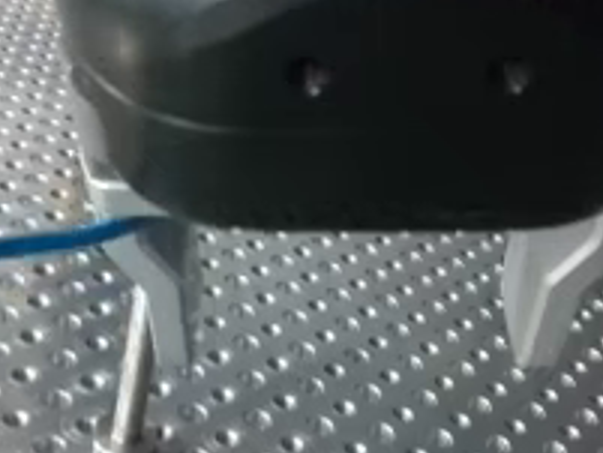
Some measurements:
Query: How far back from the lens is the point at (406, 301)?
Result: 36.0 cm.
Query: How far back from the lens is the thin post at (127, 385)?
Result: 23.4 cm.
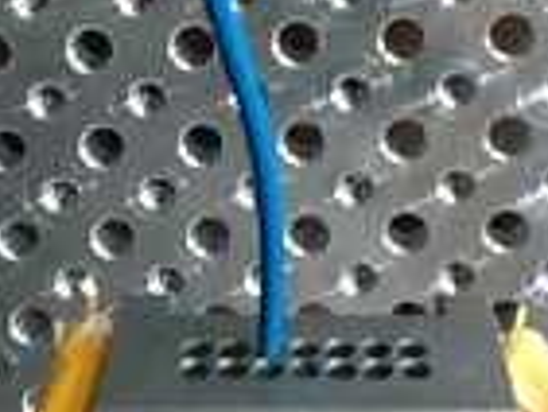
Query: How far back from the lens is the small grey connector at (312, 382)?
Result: 12.5 cm.
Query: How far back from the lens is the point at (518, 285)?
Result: 23.8 cm.
